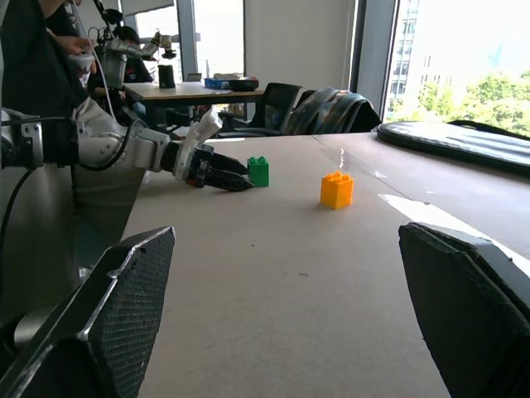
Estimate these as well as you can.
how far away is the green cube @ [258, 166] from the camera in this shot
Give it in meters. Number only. 0.484
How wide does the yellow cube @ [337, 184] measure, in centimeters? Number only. 4.0
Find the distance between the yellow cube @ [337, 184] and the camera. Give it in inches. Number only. 16.5
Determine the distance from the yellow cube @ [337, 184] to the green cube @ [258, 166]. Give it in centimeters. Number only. 12.3
